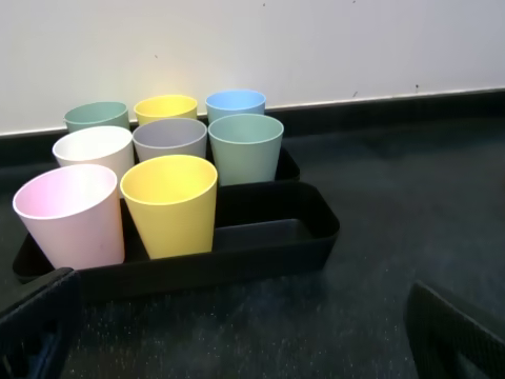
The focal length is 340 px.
Input: 20 centimeters: is the yellow cup at (167, 184) wider than that?
Options: No | Yes
Output: No
